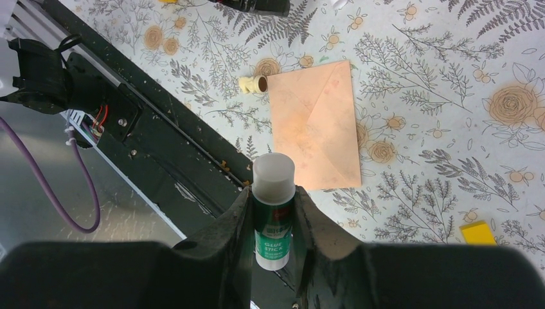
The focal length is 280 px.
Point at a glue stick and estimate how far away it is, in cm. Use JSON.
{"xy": [273, 187], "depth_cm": 11.4}
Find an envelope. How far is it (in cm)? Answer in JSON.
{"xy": [313, 117], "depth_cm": 36.4}
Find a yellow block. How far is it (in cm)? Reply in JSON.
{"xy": [475, 231], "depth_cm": 30.1}
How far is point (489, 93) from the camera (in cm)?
30.4
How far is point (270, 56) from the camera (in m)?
0.39
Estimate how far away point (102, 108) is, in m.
0.48
